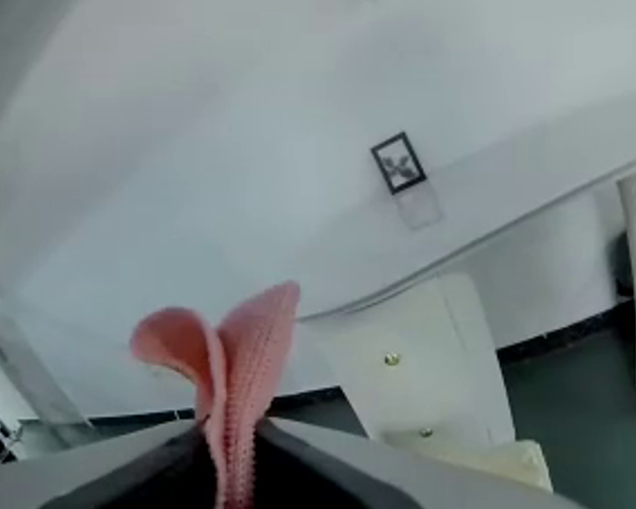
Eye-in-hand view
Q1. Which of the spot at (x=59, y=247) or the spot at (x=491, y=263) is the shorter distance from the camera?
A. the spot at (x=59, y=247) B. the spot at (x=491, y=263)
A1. B.

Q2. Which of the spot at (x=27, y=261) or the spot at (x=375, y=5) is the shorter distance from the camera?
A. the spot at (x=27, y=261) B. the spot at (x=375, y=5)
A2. B.

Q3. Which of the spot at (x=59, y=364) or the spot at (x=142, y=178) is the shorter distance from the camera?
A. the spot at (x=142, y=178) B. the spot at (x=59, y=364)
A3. A.

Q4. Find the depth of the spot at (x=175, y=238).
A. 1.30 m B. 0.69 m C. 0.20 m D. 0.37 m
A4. A.

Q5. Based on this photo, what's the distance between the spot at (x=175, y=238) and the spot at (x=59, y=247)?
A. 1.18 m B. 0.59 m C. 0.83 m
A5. C.

